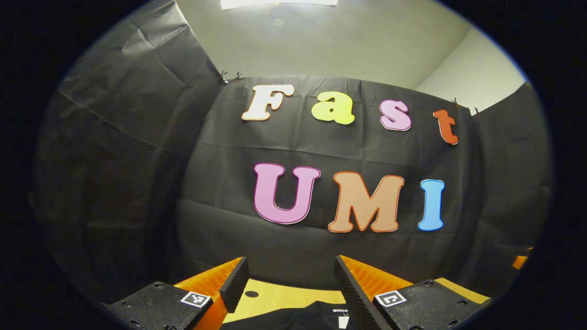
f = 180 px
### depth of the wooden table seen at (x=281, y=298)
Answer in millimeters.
454 mm.

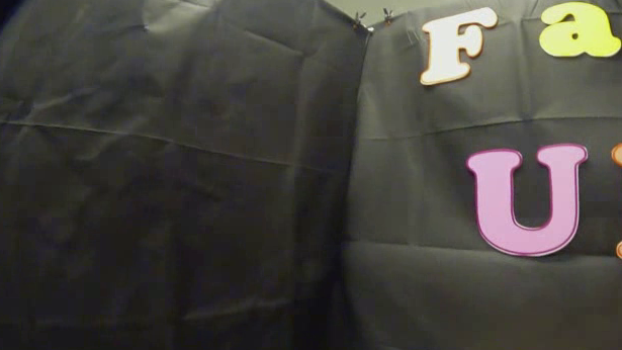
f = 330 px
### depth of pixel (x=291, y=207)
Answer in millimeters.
855 mm.

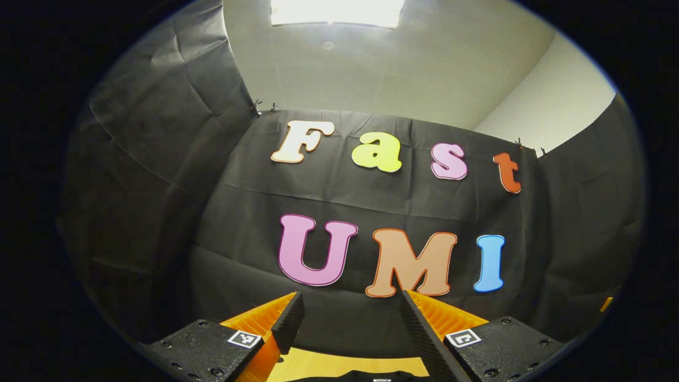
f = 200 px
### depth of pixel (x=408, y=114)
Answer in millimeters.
2113 mm.

